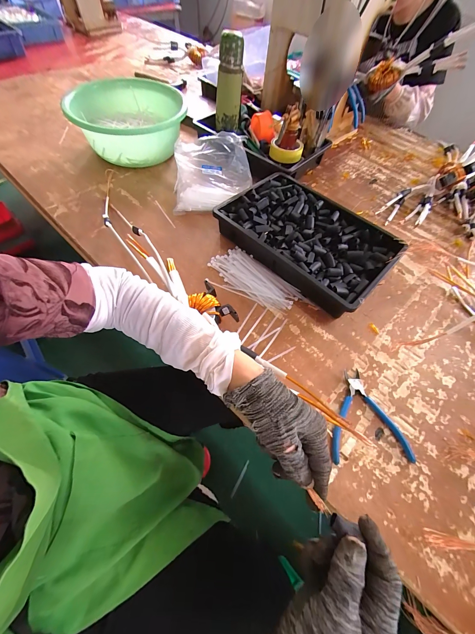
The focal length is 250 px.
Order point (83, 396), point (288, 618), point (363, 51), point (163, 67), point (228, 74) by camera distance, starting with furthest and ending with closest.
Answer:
1. point (163, 67)
2. point (363, 51)
3. point (228, 74)
4. point (83, 396)
5. point (288, 618)

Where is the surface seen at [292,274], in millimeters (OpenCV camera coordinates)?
(109, -84, 499)

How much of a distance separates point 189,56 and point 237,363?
1.47 m

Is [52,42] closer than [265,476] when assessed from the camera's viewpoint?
No

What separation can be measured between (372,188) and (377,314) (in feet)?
1.52

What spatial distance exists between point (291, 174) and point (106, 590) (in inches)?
34.91

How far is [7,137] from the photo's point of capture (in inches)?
29.93

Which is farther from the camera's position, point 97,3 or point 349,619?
point 97,3

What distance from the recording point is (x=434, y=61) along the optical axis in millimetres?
725

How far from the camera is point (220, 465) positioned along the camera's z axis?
976 millimetres

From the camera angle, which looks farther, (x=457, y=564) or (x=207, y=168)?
(x=207, y=168)

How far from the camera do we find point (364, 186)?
0.76 metres

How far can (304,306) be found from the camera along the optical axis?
0.51m

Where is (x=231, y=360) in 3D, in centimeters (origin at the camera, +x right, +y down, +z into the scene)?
(-0.6, 4.4, 25.5)

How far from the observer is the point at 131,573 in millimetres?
377

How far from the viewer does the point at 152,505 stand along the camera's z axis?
0.45 meters

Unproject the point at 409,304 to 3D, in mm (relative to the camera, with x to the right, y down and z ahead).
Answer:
(365, -26, 532)

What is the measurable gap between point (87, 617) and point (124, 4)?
281.0 cm

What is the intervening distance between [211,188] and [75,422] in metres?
0.59

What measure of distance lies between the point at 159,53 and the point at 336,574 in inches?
67.21

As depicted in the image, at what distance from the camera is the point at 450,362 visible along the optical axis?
1.530 feet

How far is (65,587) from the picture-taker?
0.33 m

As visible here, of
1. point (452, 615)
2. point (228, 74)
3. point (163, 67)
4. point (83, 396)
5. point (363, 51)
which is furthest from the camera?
point (163, 67)
